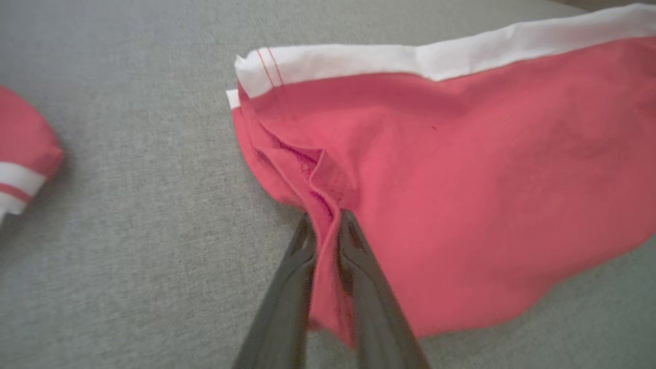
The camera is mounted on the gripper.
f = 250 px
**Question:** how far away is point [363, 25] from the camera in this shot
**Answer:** approx. 206 mm

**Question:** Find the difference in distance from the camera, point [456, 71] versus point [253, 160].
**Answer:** approx. 31 mm

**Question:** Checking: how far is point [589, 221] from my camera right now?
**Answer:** approx. 123 mm

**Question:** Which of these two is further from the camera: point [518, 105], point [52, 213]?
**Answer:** point [518, 105]

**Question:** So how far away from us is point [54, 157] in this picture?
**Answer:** approx. 101 mm

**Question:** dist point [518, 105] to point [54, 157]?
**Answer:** approx. 239 mm

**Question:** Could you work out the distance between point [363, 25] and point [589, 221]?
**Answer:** approx. 205 mm

